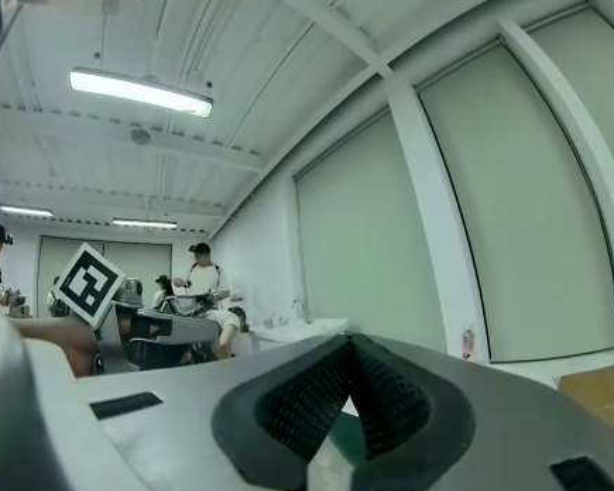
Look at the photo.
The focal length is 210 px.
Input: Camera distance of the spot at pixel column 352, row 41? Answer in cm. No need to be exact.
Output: 115 centimetres
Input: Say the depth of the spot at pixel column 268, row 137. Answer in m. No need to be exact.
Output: 2.55 metres
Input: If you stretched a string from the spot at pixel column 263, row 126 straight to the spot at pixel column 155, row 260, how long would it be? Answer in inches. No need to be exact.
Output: 195 inches
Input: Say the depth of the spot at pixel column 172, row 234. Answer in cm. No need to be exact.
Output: 558 centimetres
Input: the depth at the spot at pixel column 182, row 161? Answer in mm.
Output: 2835 millimetres
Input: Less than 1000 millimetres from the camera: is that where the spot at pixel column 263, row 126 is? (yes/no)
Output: No
